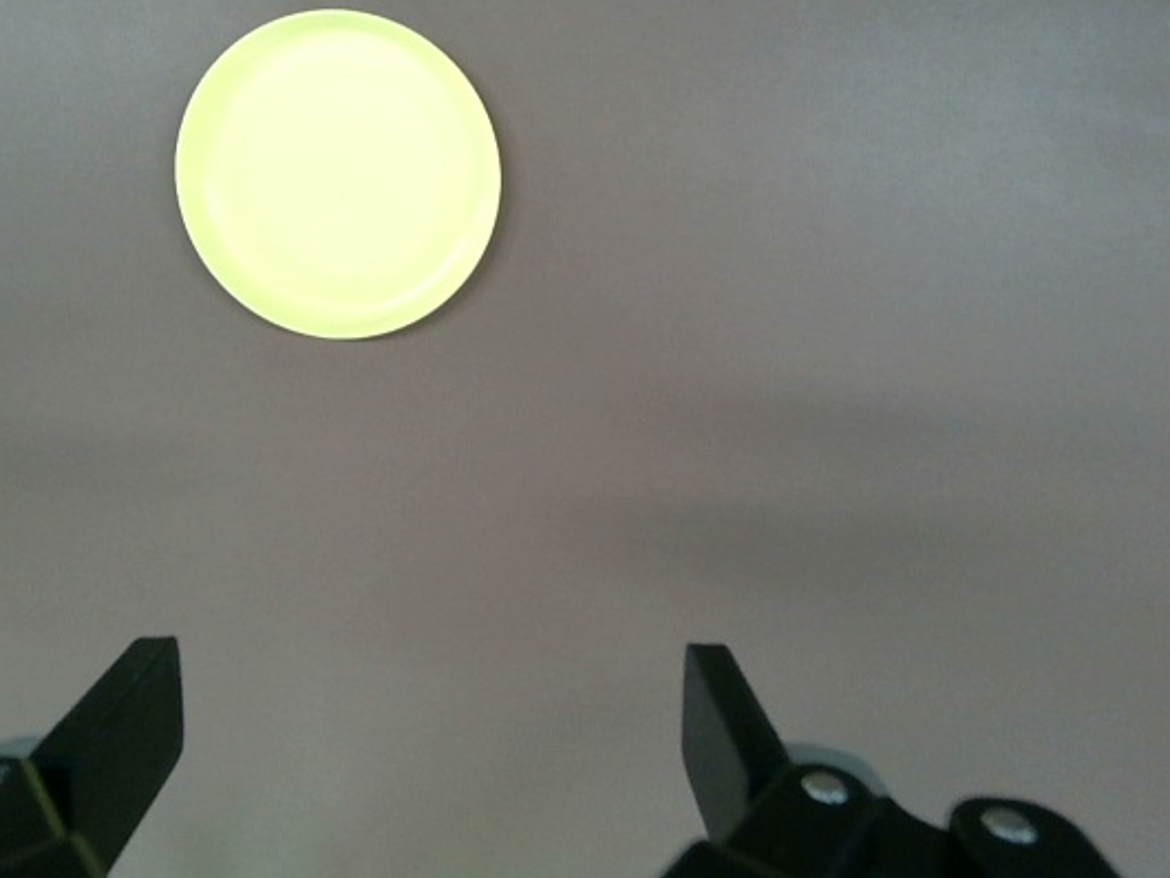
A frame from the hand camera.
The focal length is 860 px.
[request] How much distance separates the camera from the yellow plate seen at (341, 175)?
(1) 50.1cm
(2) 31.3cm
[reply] 1
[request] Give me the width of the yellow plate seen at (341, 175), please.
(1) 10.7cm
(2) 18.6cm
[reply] 2
